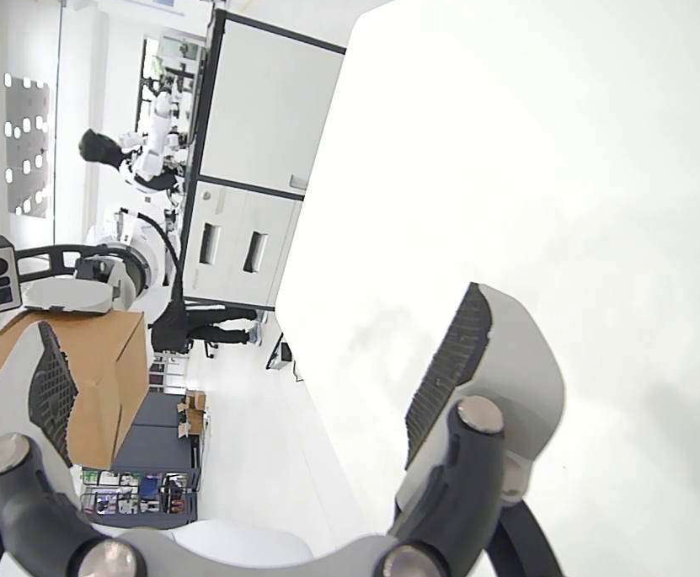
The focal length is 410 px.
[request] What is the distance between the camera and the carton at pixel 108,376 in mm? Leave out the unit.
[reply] 224
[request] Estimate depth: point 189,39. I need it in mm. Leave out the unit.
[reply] 5726
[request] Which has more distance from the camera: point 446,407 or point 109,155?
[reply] point 109,155
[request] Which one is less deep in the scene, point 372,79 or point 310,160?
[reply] point 372,79
